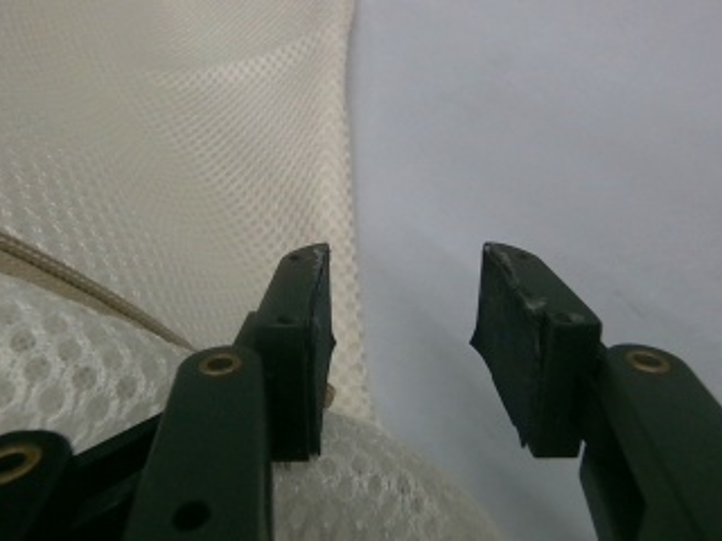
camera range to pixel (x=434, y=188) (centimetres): 17.1
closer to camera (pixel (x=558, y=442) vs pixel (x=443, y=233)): pixel (x=558, y=442)
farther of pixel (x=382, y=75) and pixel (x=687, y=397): pixel (x=382, y=75)
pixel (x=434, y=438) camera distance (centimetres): 13.2
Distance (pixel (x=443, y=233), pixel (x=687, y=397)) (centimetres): 10.6
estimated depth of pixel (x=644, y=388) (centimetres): 6.2
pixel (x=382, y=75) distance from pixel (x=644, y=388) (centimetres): 17.4
